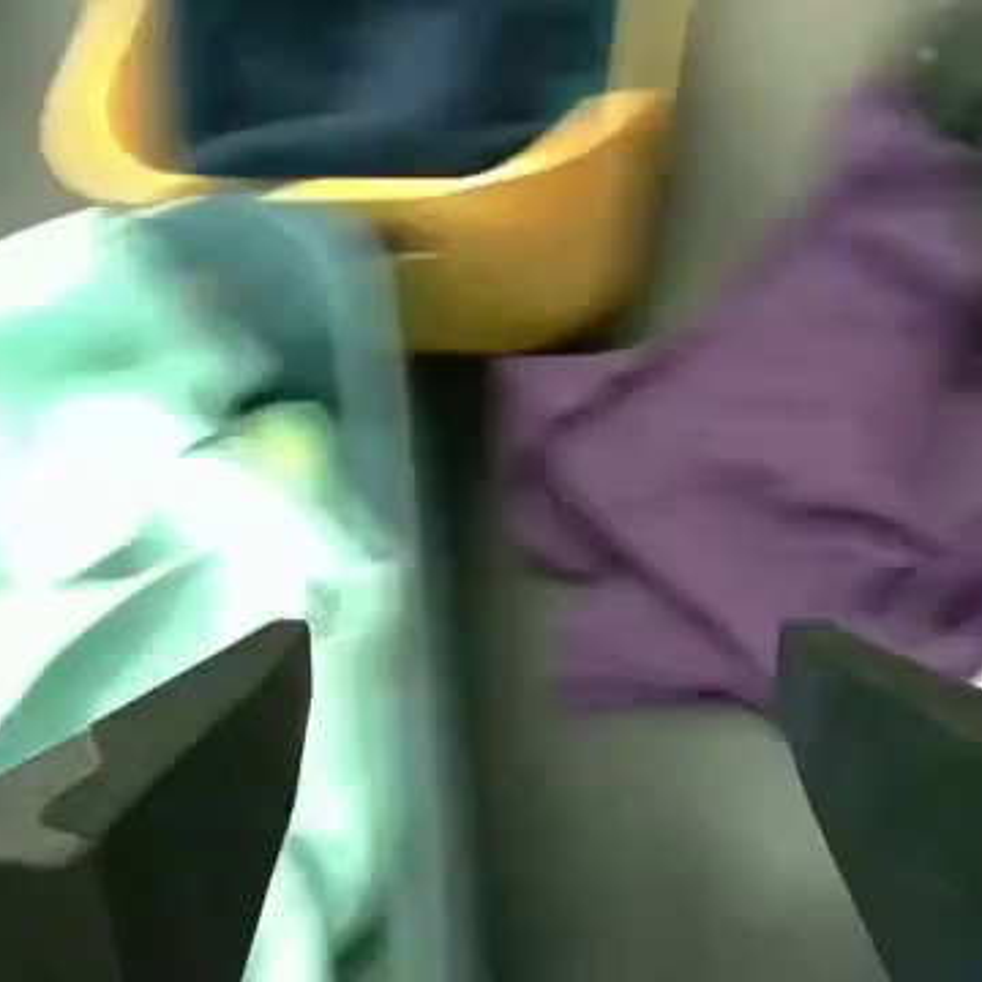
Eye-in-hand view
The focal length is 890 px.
Operator: Is the purple towel at column 868, row 465 leftwards compared to the claw?
Robot: no
